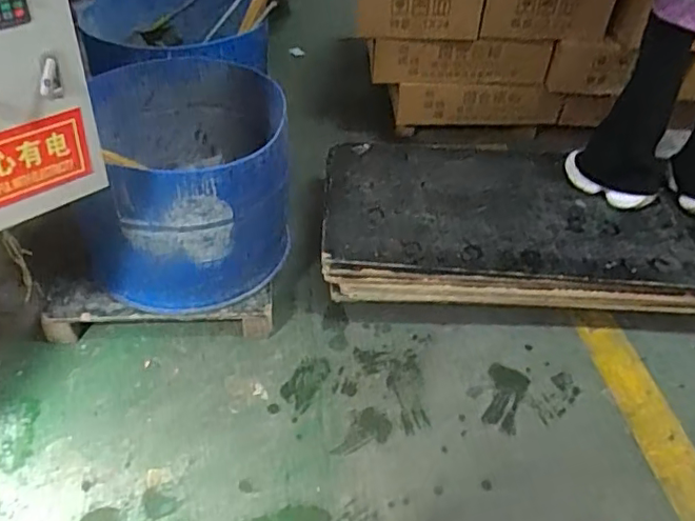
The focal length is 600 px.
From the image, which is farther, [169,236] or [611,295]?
[611,295]

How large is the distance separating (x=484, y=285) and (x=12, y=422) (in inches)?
47.33

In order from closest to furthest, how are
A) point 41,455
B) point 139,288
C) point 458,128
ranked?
1. point 41,455
2. point 139,288
3. point 458,128

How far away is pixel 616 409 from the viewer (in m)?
1.503

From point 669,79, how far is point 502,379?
89.6 cm

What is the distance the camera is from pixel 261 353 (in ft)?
5.142

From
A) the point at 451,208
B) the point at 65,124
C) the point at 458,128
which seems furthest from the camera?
the point at 458,128

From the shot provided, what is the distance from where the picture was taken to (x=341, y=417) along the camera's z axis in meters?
1.479

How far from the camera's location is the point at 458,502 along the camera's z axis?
134.1cm

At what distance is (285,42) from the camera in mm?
2756

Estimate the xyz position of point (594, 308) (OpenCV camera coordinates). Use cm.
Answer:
(63.5, 12.5, 164.4)

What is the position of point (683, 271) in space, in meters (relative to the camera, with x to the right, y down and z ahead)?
(0.834, 0.025, 1.604)

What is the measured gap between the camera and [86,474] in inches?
51.14

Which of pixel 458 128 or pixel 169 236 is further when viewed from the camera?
pixel 458 128

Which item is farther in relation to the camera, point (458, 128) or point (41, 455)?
point (458, 128)

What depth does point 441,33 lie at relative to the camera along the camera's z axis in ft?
6.417

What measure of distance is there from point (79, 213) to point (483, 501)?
1.121 metres

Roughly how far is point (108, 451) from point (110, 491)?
0.097 m

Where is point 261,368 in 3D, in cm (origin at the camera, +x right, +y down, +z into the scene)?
(-22.0, 27.6, 153.0)

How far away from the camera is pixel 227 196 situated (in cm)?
132.0

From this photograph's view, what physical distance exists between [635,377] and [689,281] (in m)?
0.268

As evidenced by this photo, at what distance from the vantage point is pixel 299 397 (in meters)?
1.500

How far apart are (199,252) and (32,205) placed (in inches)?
17.12
